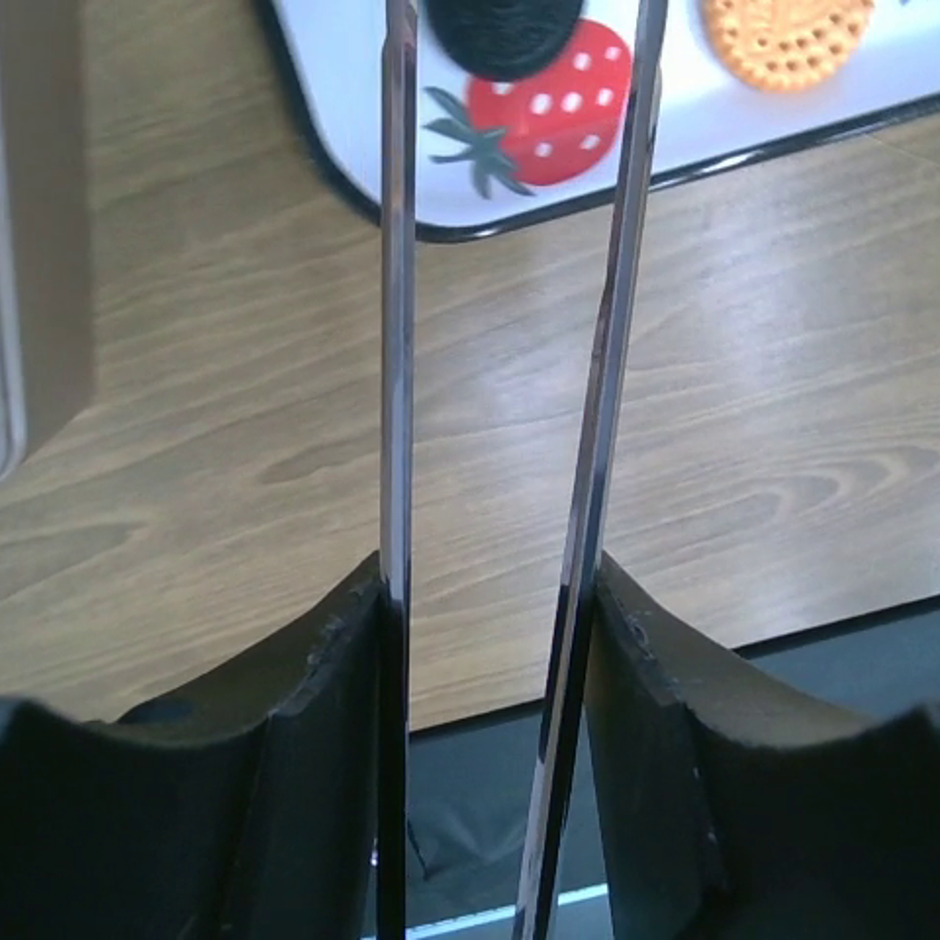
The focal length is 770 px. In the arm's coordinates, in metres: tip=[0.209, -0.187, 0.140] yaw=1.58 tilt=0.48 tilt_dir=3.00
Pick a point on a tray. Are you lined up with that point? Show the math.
Tray: pixel (927, 57)
Where the gripper would land: (463, 377)
Gap right in the picture ≈ 0.145 m
Gap up in the picture ≈ 0.100 m
Picture right, in the arm's axes = (cos(yaw), sin(yaw)) = (cos(1.58), sin(1.58)) = (-0.009, 1.000)
Picture up, in the arm's axes = (-sin(yaw), cos(yaw)) = (-1.000, -0.009)
Move = gap right * picture right + gap up * picture up = 0.145 * (-0.009, 1.000) + 0.100 * (-1.000, -0.009) = (-0.101, 0.144) m
Target = tip + move = (0.209, -0.187) + (-0.101, 0.144) = (0.108, -0.043) m
Distance to move = sqrt((-0.101)^2 + 0.144^2) = 0.176 m
Lined up (within 0.02 m)? 0.176 >= 0.02, so no
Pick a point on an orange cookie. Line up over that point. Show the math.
Orange cookie: pixel (778, 44)
Where the gripper would land: (463, 377)
Gap right in the picture ≈ 0.093 m
Gap up in the picture ≈ 0.102 m
Picture right, in the arm's axes = (cos(yaw), sin(yaw)) = (cos(1.58), sin(1.58)) = (-0.009, 1.000)
Picture up, in the arm's axes = (-sin(yaw), cos(yaw)) = (-1.000, -0.009)
Move = gap right * picture right + gap up * picture up = 0.093 * (-0.009, 1.000) + 0.102 * (-1.000, -0.009) = (-0.103, 0.092) m
Target = tip + move = (0.209, -0.187) + (-0.103, 0.092) = (0.106, -0.095) m
Distance to move = sqrt((-0.103)^2 + 0.092^2) = 0.138 m
Lined up to begin with (within 0.02 m)? 0.138 >= 0.02, so no
